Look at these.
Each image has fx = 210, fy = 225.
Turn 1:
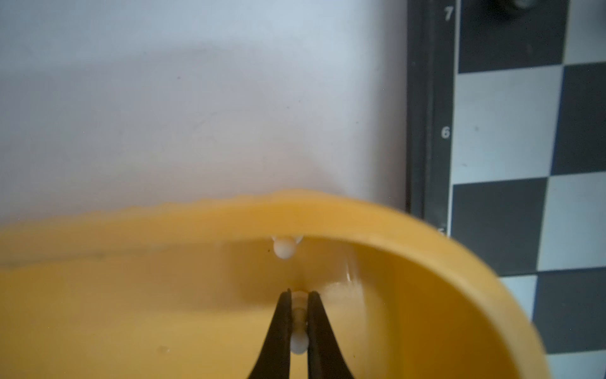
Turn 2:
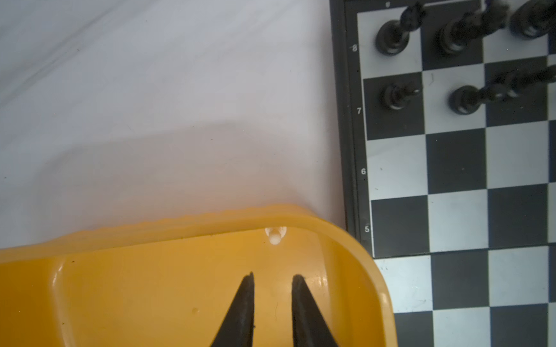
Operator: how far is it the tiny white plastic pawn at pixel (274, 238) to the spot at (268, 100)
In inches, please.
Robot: 3.7 inches
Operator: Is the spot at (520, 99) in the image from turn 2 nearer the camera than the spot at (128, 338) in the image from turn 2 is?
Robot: yes
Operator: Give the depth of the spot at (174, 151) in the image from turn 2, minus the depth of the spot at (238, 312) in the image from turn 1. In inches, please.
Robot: 2.1 inches
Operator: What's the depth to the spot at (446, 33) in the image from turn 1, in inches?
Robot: 2.8 inches
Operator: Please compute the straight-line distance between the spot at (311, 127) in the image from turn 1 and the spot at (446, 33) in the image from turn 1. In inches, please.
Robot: 2.2 inches
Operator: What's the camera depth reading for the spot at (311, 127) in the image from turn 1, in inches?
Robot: 3.7 inches
